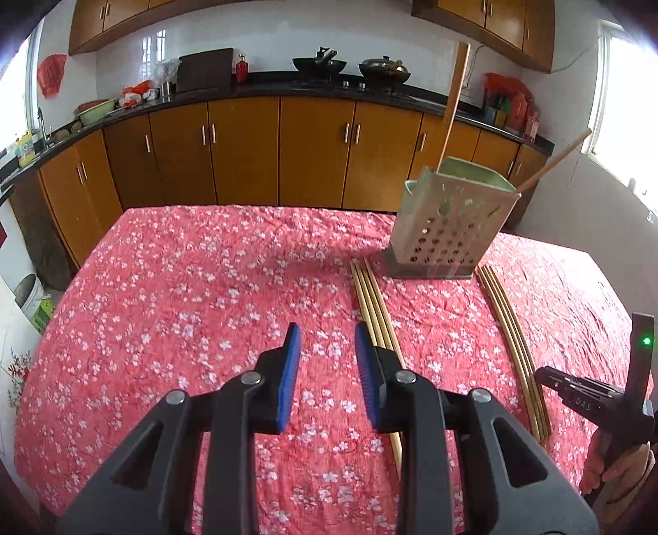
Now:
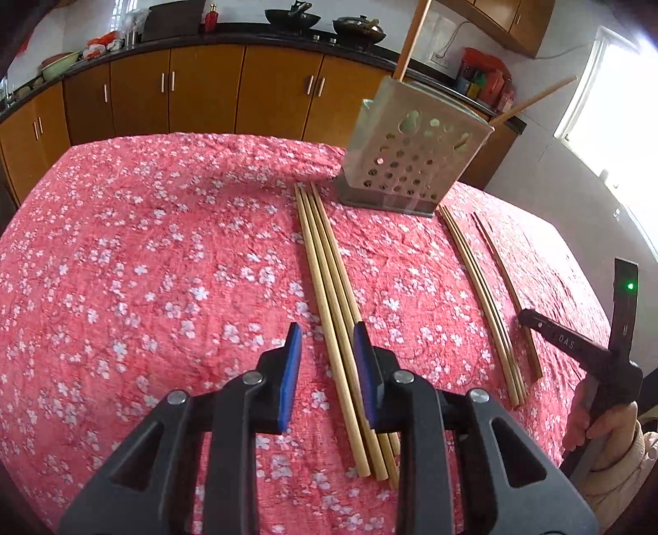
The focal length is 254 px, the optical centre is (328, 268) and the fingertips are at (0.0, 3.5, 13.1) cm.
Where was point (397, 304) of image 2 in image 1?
[439, 366]
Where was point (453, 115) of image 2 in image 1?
[484, 191]
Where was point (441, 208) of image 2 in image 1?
[479, 268]
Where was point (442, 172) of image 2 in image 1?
[477, 240]
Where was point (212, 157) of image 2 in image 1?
[272, 234]
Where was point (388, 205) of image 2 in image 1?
[431, 274]
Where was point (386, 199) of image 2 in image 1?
[429, 269]
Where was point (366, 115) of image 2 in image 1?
[409, 201]
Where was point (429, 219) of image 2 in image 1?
[468, 281]
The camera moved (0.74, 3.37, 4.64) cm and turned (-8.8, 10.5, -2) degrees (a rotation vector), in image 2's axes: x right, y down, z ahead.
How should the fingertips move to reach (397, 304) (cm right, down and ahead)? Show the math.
Match in image 1: (439, 366)
Lens distortion: too large to triangulate
Estimated depth: about 19.9 cm
Right of the camera: about 5.7 cm
Down from the camera: about 2.9 cm
From the fingertips = (right, down, depth) - fingertips = (5.7, 2.9, 19.9) - (0.0, 3.5, 13.1) = (5.7, -0.6, 6.8) cm
Between the fingers? no
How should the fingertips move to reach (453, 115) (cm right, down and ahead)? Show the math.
Match in image 1: (484, 191)
Lens distortion: too large to triangulate
Estimated depth: about 18.0 cm
Right of the camera: about 11.6 cm
Down from the camera: about -14.1 cm
From the fingertips = (right, down, depth) - fingertips = (11.6, -14.1, 18.0) - (0.0, 3.5, 13.1) = (11.6, -17.6, 4.9) cm
Between the fingers? no
